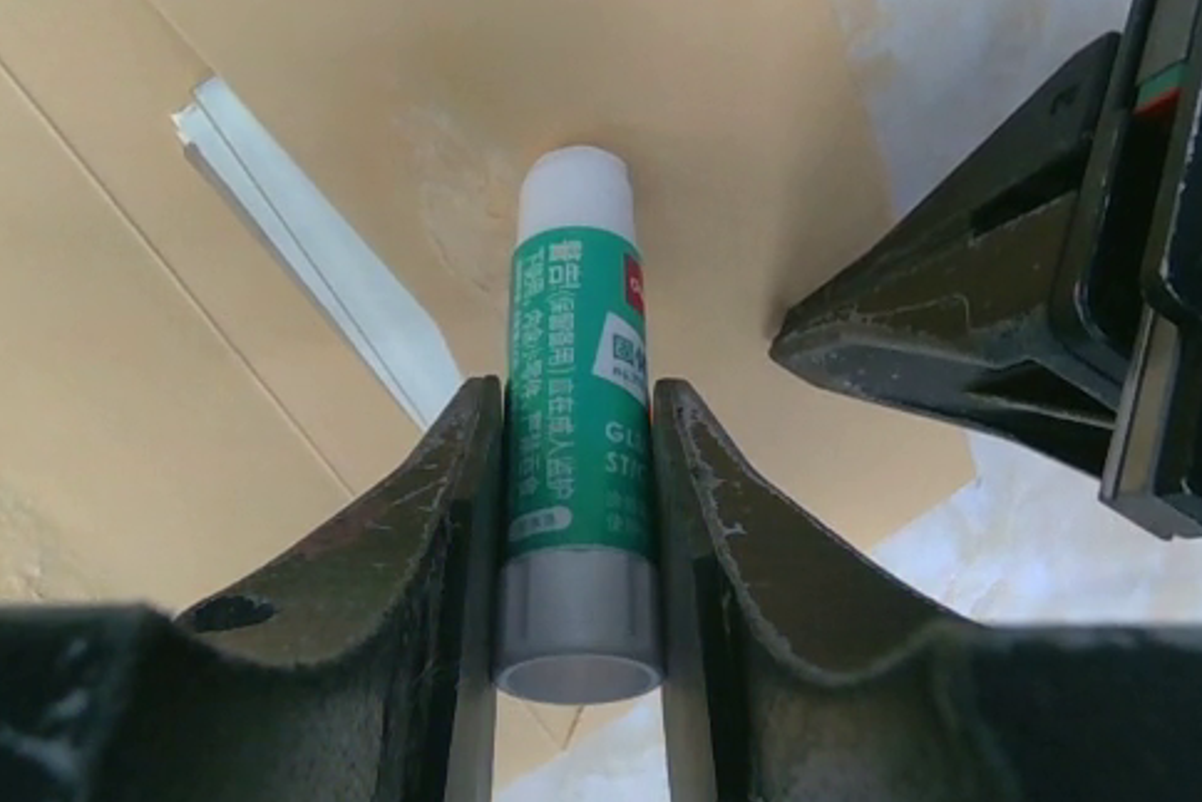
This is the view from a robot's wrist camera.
The glue stick located at [579, 656] lies at roughly 11 cm from the camera.
